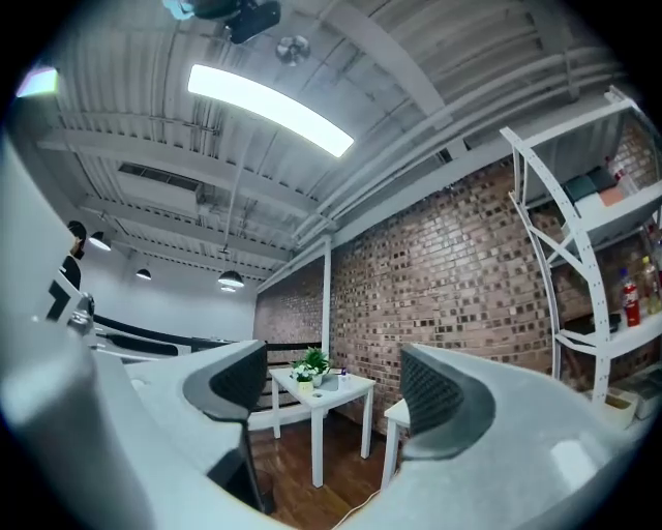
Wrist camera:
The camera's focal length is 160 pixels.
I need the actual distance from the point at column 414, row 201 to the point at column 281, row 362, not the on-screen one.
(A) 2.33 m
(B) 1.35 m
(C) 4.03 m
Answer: (A)
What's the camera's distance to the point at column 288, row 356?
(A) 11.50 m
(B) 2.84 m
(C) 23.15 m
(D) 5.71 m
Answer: (B)
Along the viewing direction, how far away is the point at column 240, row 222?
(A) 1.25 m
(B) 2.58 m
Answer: (B)
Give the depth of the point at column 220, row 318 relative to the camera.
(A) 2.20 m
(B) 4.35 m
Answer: (B)
